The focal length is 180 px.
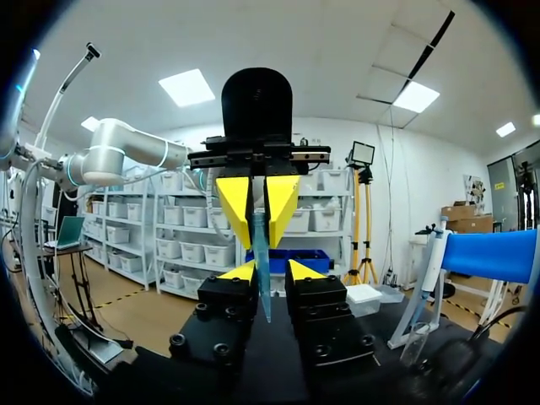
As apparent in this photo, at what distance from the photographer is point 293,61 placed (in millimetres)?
1462

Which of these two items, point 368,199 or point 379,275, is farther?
point 379,275

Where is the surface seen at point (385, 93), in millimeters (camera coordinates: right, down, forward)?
(1461, -1360, 1696)

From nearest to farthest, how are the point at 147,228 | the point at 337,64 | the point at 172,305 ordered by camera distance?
1. the point at 337,64
2. the point at 172,305
3. the point at 147,228

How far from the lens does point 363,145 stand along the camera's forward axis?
1.559 m

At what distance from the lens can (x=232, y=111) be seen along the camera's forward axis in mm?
164

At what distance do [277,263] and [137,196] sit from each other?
2485mm

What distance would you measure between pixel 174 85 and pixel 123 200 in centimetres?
229.2

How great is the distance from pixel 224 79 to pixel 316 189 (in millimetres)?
1696

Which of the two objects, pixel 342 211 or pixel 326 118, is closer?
pixel 342 211

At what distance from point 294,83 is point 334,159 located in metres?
1.169

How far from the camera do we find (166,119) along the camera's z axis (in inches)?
95.71

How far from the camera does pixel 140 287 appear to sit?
175.1 cm

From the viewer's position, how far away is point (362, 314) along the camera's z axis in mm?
410

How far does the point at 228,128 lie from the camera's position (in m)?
0.177

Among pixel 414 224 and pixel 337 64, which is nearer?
pixel 337 64

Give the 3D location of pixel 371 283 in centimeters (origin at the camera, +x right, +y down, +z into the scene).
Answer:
(137.5, 121.7, 200.4)

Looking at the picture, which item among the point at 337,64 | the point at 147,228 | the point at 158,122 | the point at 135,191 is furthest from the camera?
the point at 158,122

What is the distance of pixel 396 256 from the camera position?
2.084m

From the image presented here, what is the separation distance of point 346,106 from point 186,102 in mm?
2274

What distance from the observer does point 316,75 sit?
64.88 inches

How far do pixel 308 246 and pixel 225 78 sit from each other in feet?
7.769

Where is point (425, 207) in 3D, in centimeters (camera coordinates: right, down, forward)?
(253.8, 16.8, 216.1)
